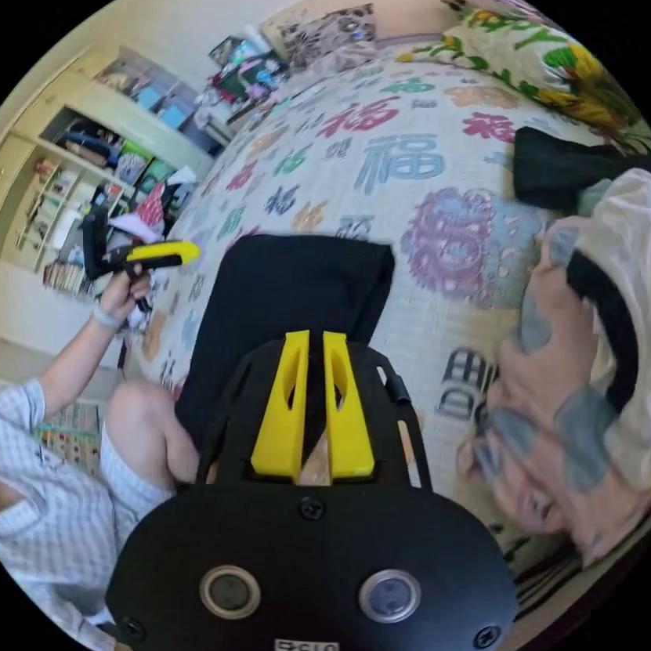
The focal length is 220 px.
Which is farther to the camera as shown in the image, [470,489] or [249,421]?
[470,489]

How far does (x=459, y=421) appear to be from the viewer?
135 mm

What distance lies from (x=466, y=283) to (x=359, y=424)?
0.152m

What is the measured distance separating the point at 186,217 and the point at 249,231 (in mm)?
465

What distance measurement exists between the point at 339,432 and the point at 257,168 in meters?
0.558

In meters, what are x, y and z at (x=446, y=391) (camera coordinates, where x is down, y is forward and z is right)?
(0.047, 0.144, 0.090)

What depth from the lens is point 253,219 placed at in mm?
335

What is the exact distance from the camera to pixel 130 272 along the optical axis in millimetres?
243

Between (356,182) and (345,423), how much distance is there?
278 millimetres

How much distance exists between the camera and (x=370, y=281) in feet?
0.570

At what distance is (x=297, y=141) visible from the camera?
0.371 metres

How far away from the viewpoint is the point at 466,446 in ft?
0.411

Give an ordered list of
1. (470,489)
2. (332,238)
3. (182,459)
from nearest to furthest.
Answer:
(470,489), (332,238), (182,459)

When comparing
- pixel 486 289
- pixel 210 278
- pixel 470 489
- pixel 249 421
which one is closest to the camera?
pixel 249 421

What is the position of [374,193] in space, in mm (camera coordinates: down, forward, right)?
(-152, 226, 57)

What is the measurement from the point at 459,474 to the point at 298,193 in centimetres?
37.6

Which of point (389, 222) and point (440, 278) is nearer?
point (440, 278)

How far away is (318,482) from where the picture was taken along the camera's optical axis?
0.534 ft

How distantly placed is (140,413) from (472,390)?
0.393 meters

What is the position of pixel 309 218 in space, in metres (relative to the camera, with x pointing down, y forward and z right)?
(-0.136, 0.264, -0.019)

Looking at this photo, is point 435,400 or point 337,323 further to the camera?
point 337,323

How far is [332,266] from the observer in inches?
7.38

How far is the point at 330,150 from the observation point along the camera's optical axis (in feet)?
0.978
